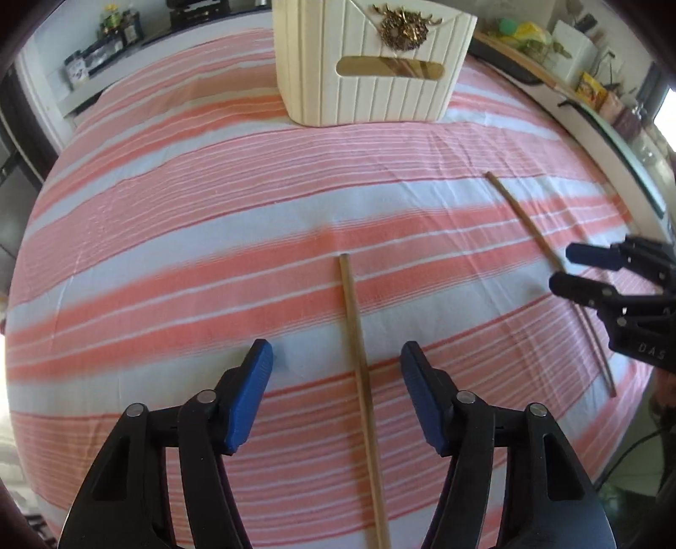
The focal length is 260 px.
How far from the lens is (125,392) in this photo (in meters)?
0.100

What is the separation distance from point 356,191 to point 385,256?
0.049 m

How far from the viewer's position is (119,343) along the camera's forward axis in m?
0.111

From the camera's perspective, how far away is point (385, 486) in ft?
0.306

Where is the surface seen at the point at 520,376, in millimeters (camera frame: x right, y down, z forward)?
(108, 57, 117)

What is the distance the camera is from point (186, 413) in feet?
0.205

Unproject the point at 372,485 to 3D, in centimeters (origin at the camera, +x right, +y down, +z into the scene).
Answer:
(1.7, 9.7, 9.4)

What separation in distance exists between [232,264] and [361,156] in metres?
0.120

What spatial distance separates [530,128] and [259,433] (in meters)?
0.446

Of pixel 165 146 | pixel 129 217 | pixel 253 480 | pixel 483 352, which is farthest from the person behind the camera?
pixel 165 146

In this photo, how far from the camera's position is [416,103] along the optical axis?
0.188 meters

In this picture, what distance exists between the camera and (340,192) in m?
0.161

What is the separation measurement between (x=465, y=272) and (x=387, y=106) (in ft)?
0.510

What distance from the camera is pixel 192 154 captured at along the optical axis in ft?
0.569

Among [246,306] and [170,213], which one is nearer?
[246,306]

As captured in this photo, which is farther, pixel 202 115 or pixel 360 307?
pixel 202 115

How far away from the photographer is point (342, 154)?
0.582ft
